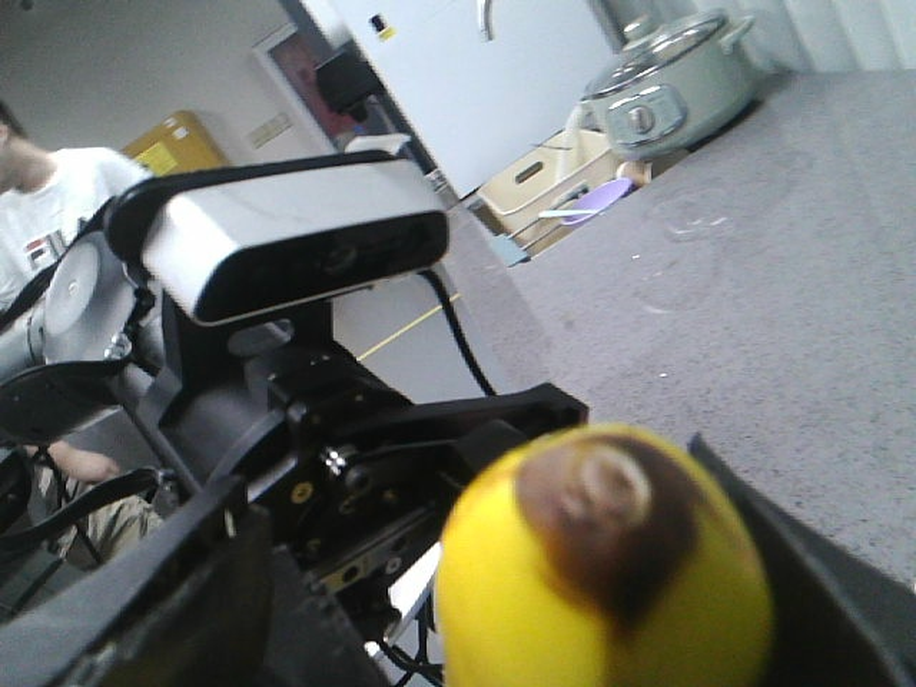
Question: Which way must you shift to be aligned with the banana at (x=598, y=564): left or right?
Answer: right

